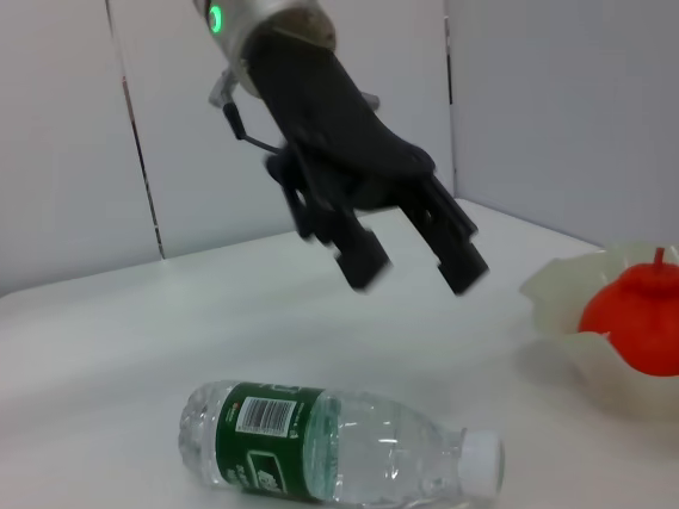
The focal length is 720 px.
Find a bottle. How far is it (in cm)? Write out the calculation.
Location: (353, 449)
Edge pixels: (179, 434), (502, 463)
Apparent span = √((502 − 179)² + (463 − 434)²) = 324 px
Physical span ≈ 18.4 cm
Distance from the camera = focal length × physical span ÷ apparent span = 720 × 18.4 ÷ 324 = 40.9 cm
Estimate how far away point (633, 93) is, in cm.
65.3
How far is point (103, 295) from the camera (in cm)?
81.2
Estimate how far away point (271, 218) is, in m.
0.950
